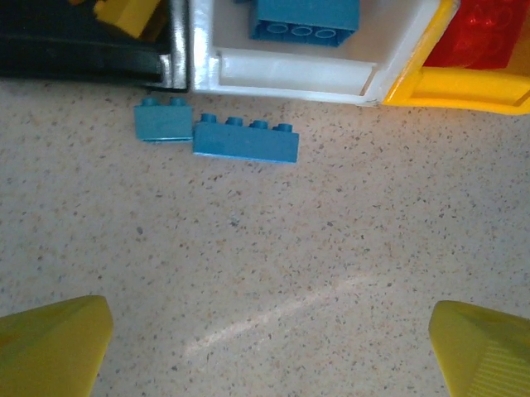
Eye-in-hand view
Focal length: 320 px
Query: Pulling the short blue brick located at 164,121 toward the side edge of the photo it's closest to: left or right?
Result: left
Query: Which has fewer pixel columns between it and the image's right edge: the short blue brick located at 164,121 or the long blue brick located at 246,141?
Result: the long blue brick
